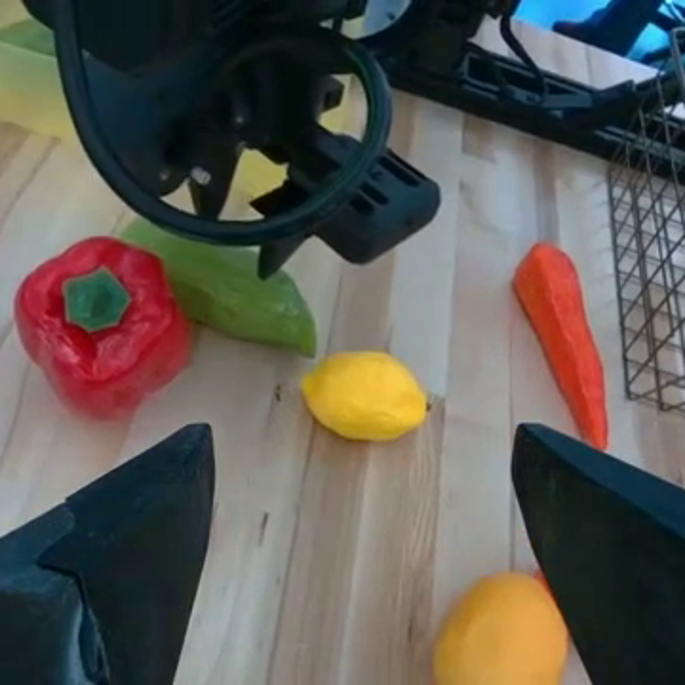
Based on the photo, the length of the lemon seen at column 364, row 392 is estimated at 0.066 m.
